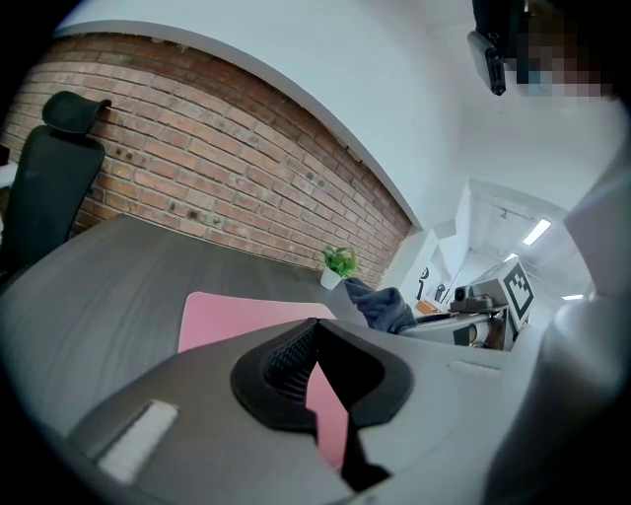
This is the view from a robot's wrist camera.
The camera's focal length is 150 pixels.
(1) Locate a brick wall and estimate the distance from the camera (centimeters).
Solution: (196, 167), 42 cm
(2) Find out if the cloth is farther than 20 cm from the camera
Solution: nope
